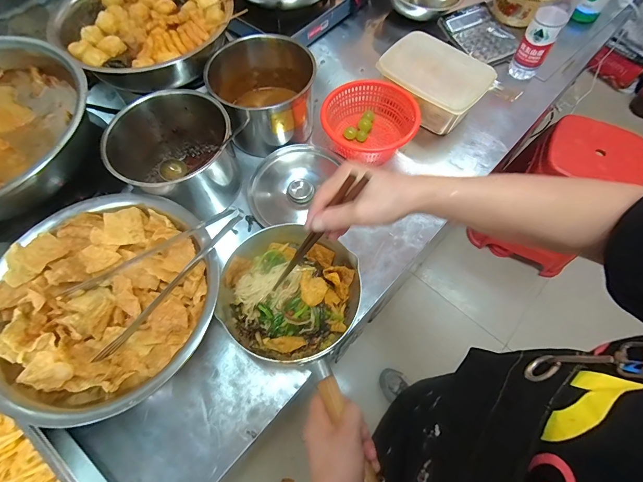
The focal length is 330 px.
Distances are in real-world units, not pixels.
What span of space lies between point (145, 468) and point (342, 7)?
968mm

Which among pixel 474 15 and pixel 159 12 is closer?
pixel 159 12

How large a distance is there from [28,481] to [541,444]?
1.807ft

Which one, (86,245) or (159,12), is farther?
(159,12)

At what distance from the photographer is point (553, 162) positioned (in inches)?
40.73

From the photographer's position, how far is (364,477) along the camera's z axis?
0.340 metres

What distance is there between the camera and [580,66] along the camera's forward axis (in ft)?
2.646

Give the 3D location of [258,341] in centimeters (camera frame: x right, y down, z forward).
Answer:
(-9.2, 14.7, 47.9)

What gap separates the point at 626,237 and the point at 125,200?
624 millimetres

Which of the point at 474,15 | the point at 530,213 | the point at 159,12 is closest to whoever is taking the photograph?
the point at 530,213

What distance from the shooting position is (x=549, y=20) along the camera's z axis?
2.074ft

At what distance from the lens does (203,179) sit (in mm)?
561

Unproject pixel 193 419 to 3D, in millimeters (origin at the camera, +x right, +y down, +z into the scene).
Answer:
(-180, 251, 459)

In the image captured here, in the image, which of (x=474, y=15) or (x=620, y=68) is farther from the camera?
(x=620, y=68)

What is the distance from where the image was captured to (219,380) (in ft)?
1.562

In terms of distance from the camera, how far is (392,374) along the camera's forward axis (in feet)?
3.735

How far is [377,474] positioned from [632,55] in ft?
7.767

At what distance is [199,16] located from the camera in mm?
598

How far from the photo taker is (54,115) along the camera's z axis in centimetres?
52.3

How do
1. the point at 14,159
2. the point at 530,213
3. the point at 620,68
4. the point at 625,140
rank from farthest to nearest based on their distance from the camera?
1. the point at 620,68
2. the point at 625,140
3. the point at 14,159
4. the point at 530,213

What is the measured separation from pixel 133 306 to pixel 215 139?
1.099ft

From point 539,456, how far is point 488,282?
1262 millimetres

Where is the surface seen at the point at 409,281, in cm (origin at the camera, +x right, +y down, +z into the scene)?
(36.3, 16.9, 135.1)
